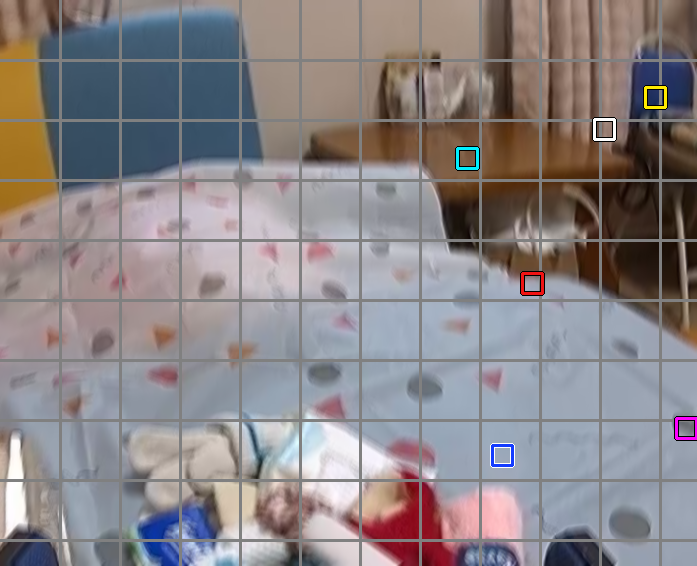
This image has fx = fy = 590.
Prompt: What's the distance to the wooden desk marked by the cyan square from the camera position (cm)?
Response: 112.8 cm.

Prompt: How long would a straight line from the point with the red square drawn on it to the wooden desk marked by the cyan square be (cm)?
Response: 49.8 cm

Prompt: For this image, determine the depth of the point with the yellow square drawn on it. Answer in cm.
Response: Depth: 163.9 cm.

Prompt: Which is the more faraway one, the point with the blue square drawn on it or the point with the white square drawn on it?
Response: The point with the white square drawn on it is farther.

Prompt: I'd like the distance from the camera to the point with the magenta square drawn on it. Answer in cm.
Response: Maybe 43.8 cm.

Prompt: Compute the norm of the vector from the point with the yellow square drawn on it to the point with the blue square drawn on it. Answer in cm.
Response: It comes to 165.8 cm.

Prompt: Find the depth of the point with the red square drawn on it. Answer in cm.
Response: It's 69.4 cm away.

